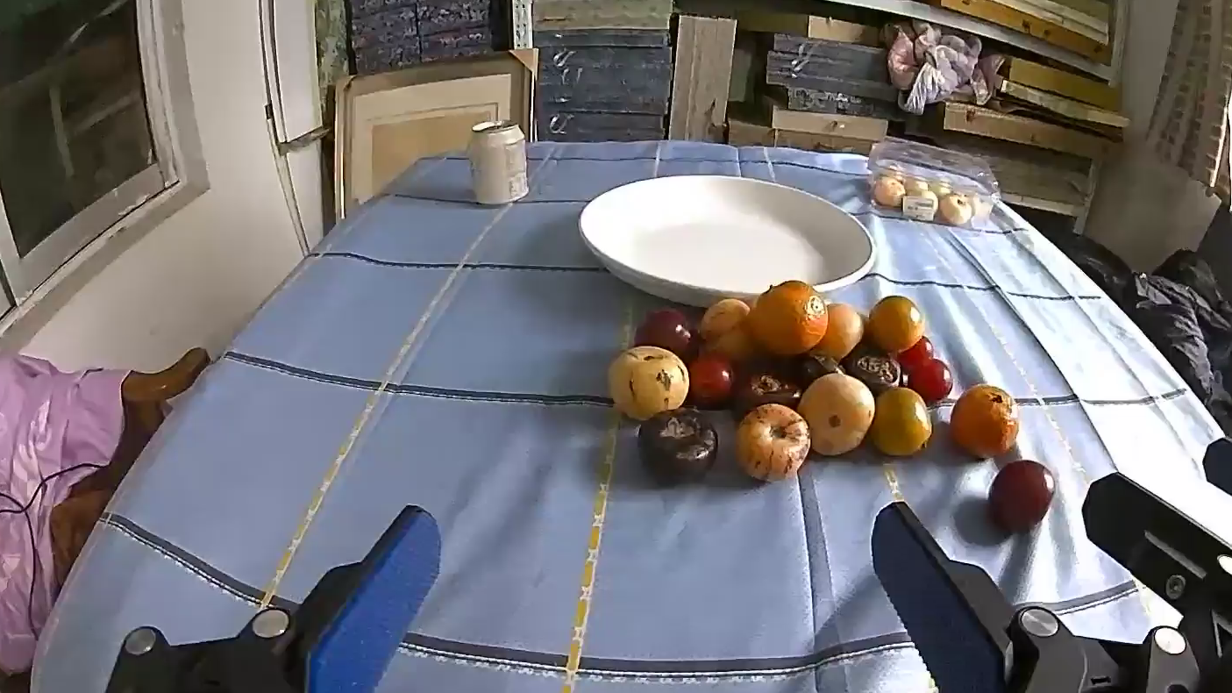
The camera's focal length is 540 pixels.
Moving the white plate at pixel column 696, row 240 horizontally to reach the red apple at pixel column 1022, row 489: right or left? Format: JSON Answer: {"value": "right"}
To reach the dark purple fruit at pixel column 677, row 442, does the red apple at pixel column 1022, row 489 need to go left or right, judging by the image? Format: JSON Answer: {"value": "left"}
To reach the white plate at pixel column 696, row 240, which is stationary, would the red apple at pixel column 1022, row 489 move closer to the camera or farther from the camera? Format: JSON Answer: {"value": "farther"}
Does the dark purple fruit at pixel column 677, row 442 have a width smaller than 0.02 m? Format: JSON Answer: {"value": false}
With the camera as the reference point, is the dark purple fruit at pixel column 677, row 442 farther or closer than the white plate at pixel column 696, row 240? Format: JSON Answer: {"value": "closer"}
